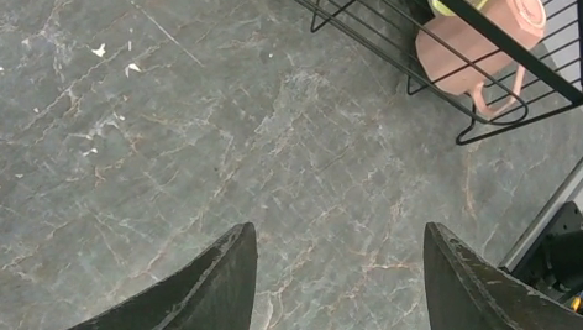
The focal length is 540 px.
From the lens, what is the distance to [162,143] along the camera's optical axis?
39.9 cm

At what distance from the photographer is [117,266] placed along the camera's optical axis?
357 mm

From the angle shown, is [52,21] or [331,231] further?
[331,231]

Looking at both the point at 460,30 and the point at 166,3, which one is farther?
the point at 460,30

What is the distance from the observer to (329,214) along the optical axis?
1.497ft

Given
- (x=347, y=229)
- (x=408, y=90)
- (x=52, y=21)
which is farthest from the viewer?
(x=408, y=90)

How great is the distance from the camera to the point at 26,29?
375 millimetres

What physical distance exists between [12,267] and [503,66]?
43.7cm

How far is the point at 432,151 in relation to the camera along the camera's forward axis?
0.550 meters

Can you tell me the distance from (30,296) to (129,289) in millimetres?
56

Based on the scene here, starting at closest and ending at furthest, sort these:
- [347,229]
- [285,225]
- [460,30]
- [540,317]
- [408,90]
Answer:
1. [540,317]
2. [285,225]
3. [347,229]
4. [460,30]
5. [408,90]

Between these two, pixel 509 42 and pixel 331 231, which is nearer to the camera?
pixel 509 42

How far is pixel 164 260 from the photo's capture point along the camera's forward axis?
1.227ft

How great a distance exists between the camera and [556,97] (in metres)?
0.726

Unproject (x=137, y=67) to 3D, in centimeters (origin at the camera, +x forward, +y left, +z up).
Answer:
(40.7, 11.2, 7.2)

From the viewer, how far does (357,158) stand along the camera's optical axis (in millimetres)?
492

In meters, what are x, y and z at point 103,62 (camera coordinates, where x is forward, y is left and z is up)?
(0.395, 0.133, 0.073)

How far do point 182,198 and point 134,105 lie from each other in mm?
75

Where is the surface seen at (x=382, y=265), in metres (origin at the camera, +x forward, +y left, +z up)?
(0.470, -0.082, -0.089)

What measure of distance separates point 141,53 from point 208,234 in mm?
144

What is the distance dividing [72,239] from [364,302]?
0.233m

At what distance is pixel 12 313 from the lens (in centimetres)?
32.1

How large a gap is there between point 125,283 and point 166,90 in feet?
0.475
